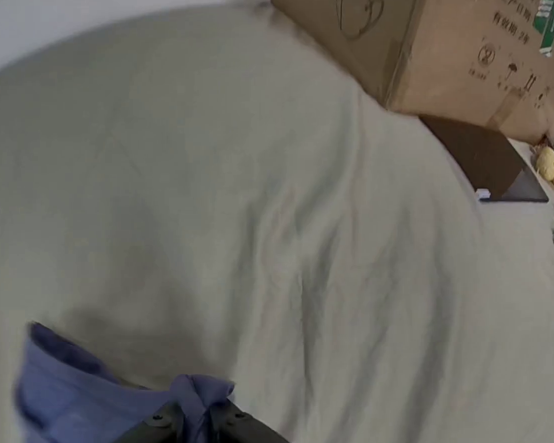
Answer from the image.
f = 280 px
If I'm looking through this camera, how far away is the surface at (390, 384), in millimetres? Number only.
191
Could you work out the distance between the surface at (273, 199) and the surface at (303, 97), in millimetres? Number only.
188
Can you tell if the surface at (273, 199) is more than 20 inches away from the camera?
No.
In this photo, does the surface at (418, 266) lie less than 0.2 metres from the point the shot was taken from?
No.
